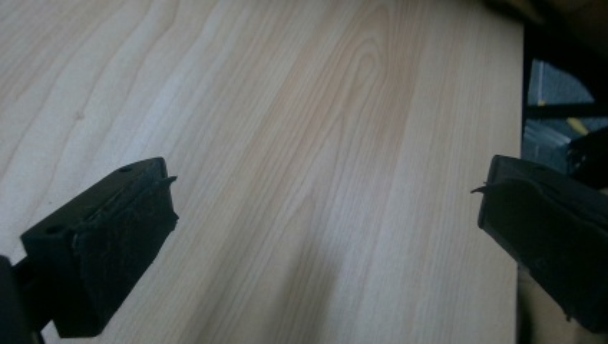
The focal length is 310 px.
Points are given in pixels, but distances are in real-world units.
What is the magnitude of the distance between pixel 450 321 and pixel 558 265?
0.102 m

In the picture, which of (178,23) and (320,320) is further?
(178,23)

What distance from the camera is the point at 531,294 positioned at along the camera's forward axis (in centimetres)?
18.7

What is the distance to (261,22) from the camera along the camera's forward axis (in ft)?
0.623

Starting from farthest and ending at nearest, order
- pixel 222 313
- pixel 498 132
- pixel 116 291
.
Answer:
pixel 498 132 → pixel 222 313 → pixel 116 291

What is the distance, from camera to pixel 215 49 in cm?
17.3

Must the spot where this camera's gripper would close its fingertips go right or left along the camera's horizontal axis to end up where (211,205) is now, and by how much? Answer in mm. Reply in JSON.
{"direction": "left", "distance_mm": 46}

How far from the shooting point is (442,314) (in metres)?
0.150

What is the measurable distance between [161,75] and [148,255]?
0.372 ft

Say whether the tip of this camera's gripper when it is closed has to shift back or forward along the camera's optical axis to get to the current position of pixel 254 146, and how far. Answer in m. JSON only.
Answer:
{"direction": "forward", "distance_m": 0.049}

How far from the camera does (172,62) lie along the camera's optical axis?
163 millimetres

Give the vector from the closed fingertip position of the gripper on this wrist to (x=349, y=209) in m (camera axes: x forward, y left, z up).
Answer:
(0.049, -0.018, -0.024)

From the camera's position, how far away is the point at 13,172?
4.94 inches

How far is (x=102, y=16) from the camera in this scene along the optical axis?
0.535 feet

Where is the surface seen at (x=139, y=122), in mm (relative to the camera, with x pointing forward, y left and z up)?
(146, 78, 24)

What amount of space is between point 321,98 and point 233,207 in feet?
0.266

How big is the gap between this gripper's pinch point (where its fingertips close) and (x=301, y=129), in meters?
0.062

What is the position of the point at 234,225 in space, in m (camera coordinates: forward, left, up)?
(0.140, 0.031, -0.024)

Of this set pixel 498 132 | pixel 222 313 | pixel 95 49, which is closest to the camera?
pixel 222 313

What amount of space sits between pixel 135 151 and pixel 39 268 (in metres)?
0.095

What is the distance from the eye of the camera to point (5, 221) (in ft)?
0.389

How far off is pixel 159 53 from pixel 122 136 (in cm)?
5.1

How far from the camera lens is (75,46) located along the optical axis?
0.153 meters

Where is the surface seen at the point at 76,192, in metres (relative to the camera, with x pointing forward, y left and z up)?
(0.128, 0.094, -0.008)

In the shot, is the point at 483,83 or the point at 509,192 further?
the point at 483,83

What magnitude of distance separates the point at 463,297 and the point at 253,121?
0.459 ft

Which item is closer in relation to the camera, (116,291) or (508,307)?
(116,291)
